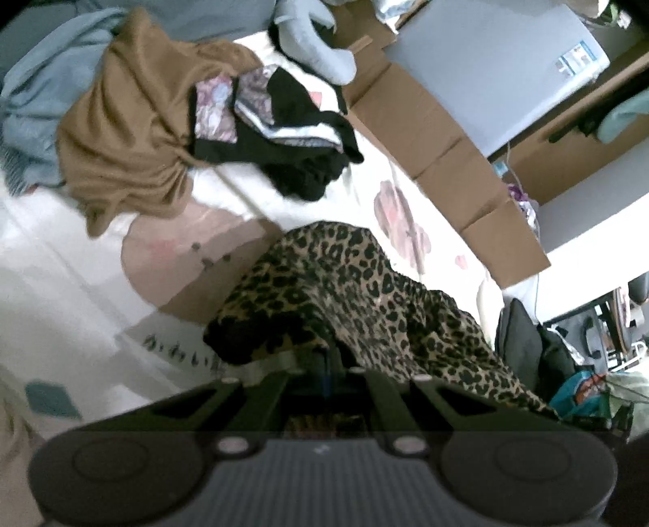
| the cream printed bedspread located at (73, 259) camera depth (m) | 0.235 |
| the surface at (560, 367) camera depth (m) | 0.727 |
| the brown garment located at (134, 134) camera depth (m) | 0.244 |
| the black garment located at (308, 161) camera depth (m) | 0.408 |
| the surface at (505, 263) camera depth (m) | 0.734 |
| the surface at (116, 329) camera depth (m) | 0.249 |
